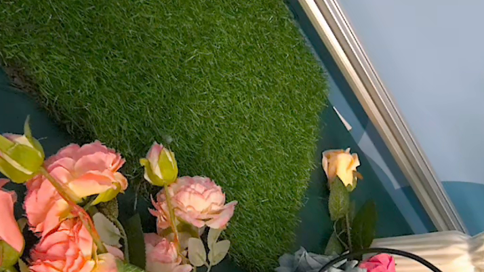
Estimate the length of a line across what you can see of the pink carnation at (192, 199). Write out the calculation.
True size ≈ 3.9 cm
Endpoints: (192, 176), (194, 227)
Apparent size = √((194 - 192)² + (227 - 176)²) = 51 px
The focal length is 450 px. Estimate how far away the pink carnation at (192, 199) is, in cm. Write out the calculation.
Depth = focal length · true size / apparent size = 450 · 3.9 / 51 = 34.4 cm
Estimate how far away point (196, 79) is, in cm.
44.2
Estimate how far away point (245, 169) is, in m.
0.48
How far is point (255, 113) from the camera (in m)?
0.50
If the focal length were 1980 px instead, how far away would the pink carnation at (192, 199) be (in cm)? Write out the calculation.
Depth = focal length · true size / apparent size = 1980 · 3.9 / 51 = 151.4 cm
